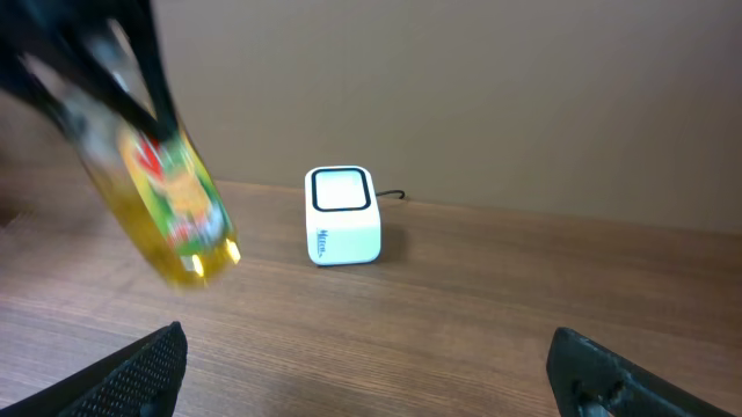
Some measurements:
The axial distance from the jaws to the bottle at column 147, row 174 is 12.5 centimeters.
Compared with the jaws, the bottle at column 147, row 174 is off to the left.
